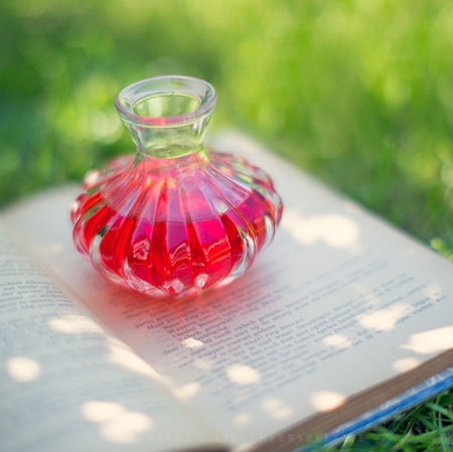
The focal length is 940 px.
longest extent of the bottle mouth:
4 centimeters
the clear glass grip opening:
8 centimeters
direct distance the clear glass near (x=174, y=197)–the bottle mouth near (x=166, y=101):
4 centimeters
